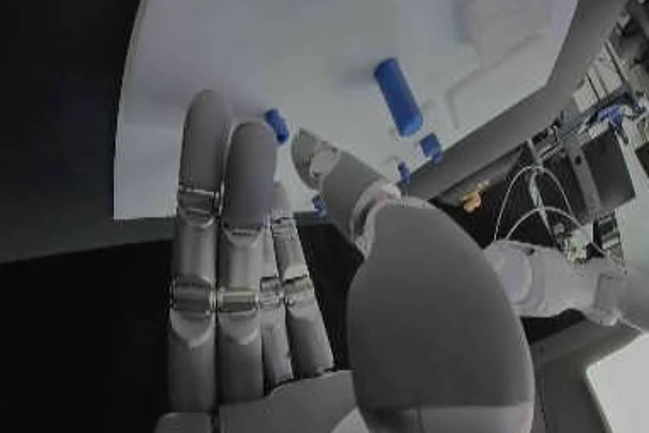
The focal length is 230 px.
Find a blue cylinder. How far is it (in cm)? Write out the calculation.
Position in the image: (405, 111)
Opposite edges: (382, 61), (414, 132)
Apparent span = √((414 - 382)² + (132 - 61)²) = 78 px
Actual span ≈ 3.9 cm
Distance = focal length × actual span / apparent span = 230 × 3.9 / 78 = 11.5 cm
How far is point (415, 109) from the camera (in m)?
0.110
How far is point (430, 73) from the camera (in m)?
0.152
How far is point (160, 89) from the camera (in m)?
0.078
